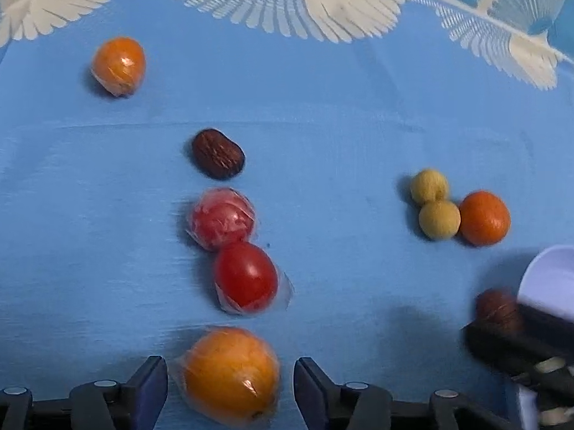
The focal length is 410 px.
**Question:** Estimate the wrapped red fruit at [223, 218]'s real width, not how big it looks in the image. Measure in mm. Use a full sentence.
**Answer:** Edge to edge, the wrapped red fruit at [223, 218] spans 30 millimeters.

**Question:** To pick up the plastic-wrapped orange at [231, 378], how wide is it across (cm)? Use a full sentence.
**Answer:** In reality, the plastic-wrapped orange at [231, 378] is 3.9 centimeters wide.

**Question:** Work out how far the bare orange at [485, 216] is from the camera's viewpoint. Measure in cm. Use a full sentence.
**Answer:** Seen from the camera, the bare orange at [485, 216] lies at a depth of 23.2 centimeters.

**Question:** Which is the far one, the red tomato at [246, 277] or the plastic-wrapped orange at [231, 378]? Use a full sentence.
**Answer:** When the red tomato at [246, 277] and the plastic-wrapped orange at [231, 378] are compared by camera distance, the farther is the red tomato.

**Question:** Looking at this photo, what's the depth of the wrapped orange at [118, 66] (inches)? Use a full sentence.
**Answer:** From the viewpoint of this photo, the wrapped orange at [118, 66] is 9.3 inches away.

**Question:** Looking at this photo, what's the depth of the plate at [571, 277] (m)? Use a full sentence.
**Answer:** The plate at [571, 277] lies at roughly 0.229 meters from the camera.

